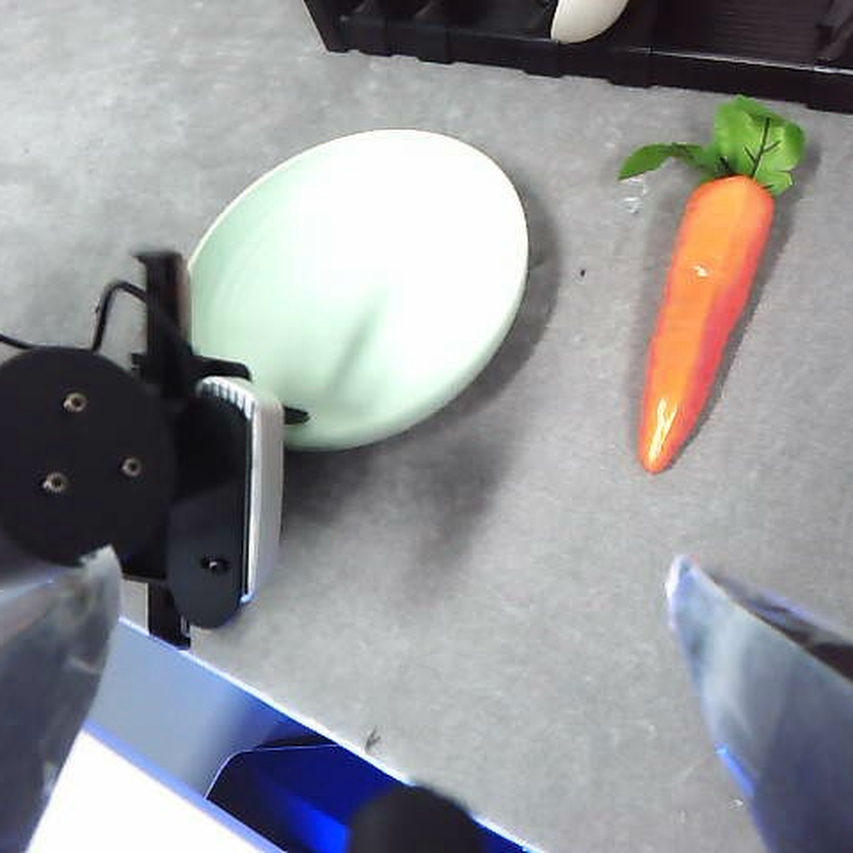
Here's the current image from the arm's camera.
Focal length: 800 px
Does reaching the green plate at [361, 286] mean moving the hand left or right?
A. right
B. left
B. left

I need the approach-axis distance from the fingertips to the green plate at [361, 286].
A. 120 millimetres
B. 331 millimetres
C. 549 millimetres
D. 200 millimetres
B. 331 millimetres

